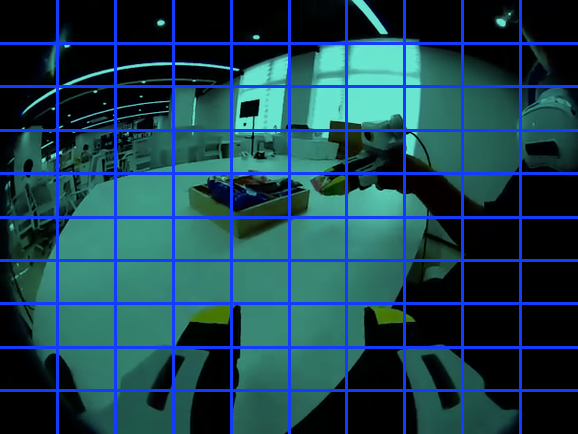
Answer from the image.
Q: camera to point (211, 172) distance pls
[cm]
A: Around 73.2 cm.
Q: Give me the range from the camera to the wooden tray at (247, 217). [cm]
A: Roughly 30.1 cm.
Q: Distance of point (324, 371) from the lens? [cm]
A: Somewhere near 12.1 cm.
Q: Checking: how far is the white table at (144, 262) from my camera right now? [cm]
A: Estimated at 20.3 cm.
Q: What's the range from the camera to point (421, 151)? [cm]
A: About 184.1 cm from the camera.
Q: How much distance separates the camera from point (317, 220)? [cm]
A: It's roughly 39.4 cm from the lens.
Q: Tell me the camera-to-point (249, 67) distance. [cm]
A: About 329.8 cm.
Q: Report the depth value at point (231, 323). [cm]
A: Approximately 8.5 cm.
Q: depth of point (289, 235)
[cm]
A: Maybe 32.6 cm.
